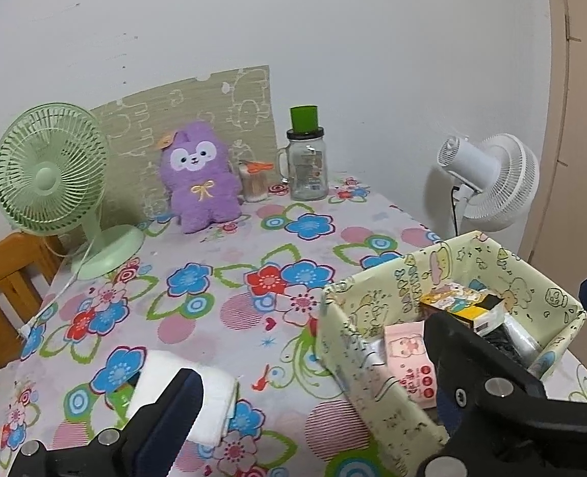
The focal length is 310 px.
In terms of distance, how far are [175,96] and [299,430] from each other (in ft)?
2.105

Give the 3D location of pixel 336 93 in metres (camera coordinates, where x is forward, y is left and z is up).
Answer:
(0.693, -0.096, 0.351)

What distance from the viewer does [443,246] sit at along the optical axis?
0.928 ft

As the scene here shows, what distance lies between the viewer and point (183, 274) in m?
0.466

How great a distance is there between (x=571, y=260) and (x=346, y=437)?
1250 millimetres

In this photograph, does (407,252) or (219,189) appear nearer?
(407,252)

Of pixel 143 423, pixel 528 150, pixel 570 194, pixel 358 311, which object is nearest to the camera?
pixel 143 423

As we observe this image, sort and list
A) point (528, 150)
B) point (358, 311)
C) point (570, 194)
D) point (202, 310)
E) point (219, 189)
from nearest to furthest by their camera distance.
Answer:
point (358, 311) < point (202, 310) < point (219, 189) < point (528, 150) < point (570, 194)

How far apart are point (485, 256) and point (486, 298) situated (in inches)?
2.36

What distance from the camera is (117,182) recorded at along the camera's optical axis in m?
0.619

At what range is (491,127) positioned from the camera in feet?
2.844

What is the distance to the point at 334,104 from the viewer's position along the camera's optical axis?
2.313ft

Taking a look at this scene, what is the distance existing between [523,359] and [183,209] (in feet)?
1.882

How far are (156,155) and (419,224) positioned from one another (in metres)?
0.553

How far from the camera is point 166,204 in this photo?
0.684 m

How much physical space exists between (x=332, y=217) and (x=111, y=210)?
49.7 centimetres

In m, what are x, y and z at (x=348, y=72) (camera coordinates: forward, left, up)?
(0.674, -0.122, 0.404)

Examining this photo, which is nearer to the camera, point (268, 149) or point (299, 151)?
point (299, 151)

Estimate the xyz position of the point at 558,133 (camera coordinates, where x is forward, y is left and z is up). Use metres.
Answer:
(0.833, -0.981, 0.457)

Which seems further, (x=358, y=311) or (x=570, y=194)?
(x=570, y=194)

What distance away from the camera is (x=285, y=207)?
0.623 meters

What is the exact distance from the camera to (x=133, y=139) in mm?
593

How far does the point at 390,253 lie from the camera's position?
45.2 cm
